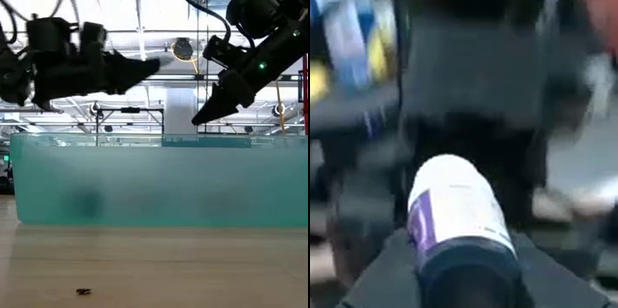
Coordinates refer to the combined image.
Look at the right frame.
the small white-capped purple-labelled bottle seen at x=458, y=246 z distance from camera ... 86 millimeters.
the spot at pixel x=501, y=169 distance from lens ... 223 millimeters.
depth excess of the spot at pixel x=441, y=12 over the spot at pixel x=542, y=274 ... 147 millimeters.
lens-to-spot at pixel x=580, y=232 distance ... 220 millimeters.
Distance (the small white-capped purple-labelled bottle seen at x=458, y=246, the spot at pixel x=339, y=5) ... 1078 millimeters.
